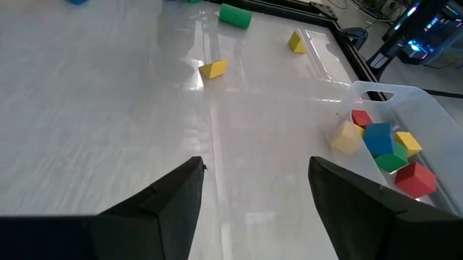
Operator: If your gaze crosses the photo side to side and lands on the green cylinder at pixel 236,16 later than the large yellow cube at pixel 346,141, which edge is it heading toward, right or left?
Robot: left
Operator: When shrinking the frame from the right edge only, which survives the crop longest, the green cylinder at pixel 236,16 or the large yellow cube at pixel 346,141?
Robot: the green cylinder
